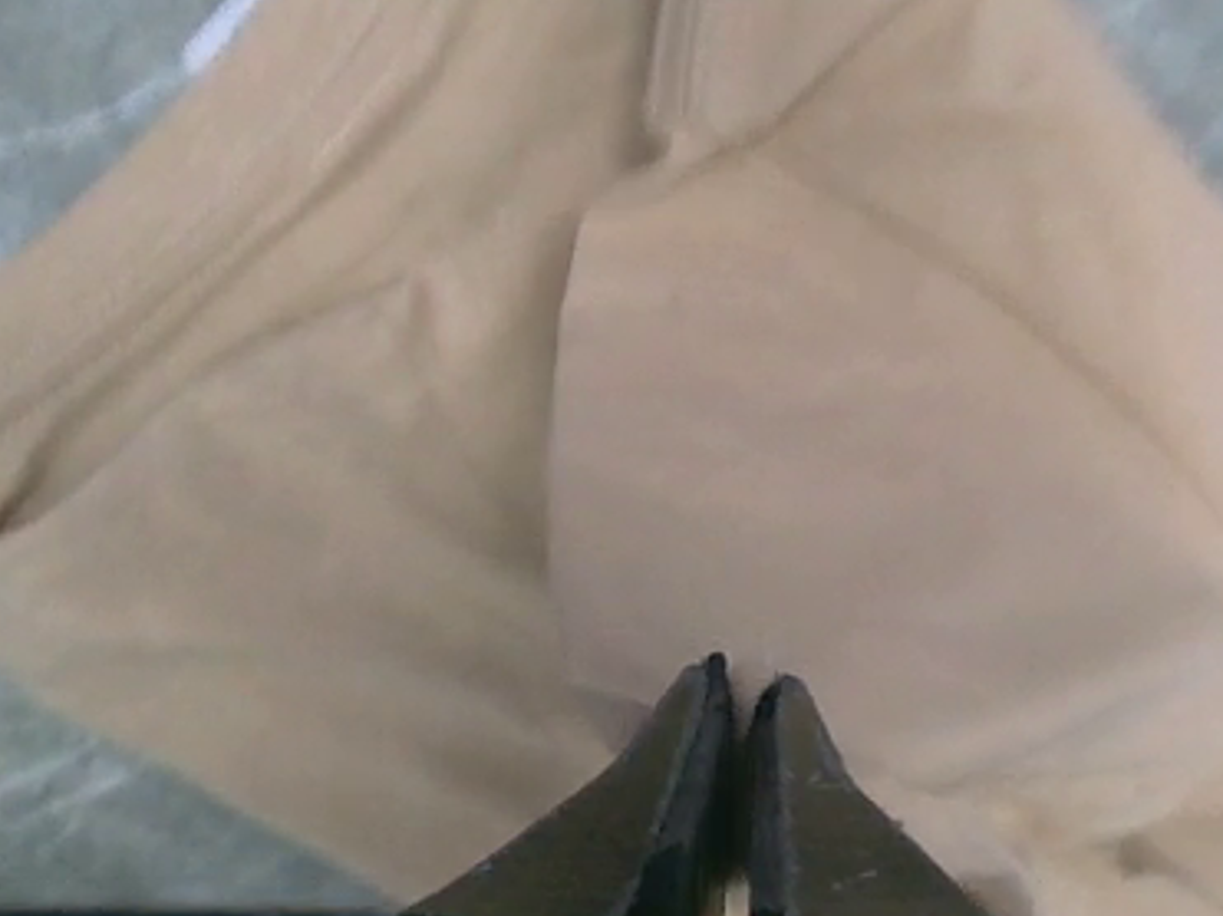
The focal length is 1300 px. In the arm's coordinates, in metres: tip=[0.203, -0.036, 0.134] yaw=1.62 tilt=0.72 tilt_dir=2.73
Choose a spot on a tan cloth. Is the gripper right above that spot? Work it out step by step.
Tan cloth: at (660, 258)
Where the gripper would land: (576, 512)
Offset right in the image ≈ 0.020 m
Offset up in the image ≈ 0.046 m
Image right, in the arm's axes = (cos(yaw), sin(yaw)) = (cos(1.62), sin(1.62)) = (-0.049, 0.999)
Image up, in the arm's axes = (-sin(yaw), cos(yaw)) = (-0.999, -0.049)
Move = offset right × image right + offset up × image up = 0.020 × (-0.049, 0.999) + 0.046 × (-0.999, -0.049) = (-0.047, 0.018) m
Target = tip + move = (0.203, -0.036) + (-0.047, 0.018) = (0.156, -0.018) m
Length of the move = √((-0.047)² + 0.018²) = 0.050 m
Lined up (within 0.02 m)? 0.050 ≥ 0.02, so no
